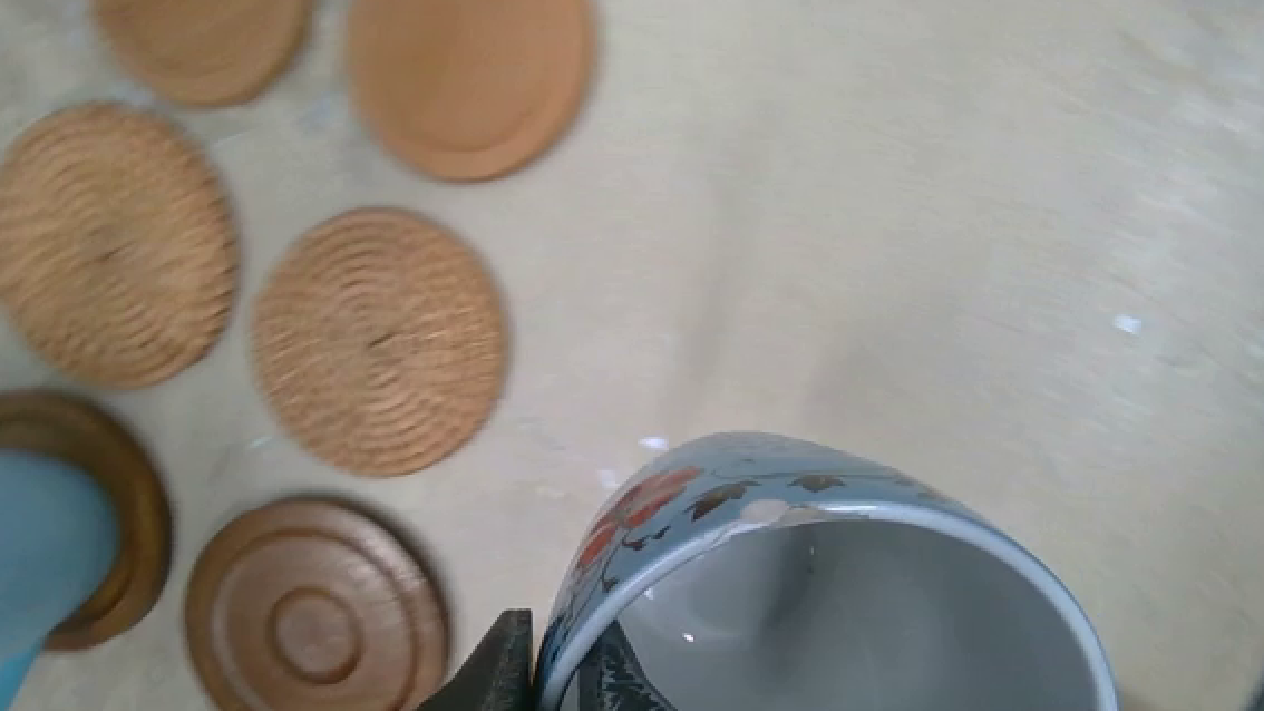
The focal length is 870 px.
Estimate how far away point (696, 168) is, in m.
0.300
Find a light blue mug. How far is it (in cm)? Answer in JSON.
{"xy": [1, 540], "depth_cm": 28.1}
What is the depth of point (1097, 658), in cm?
11.8
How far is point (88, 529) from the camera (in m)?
0.325
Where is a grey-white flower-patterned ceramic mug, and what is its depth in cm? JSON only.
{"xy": [861, 643], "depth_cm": 18.4}
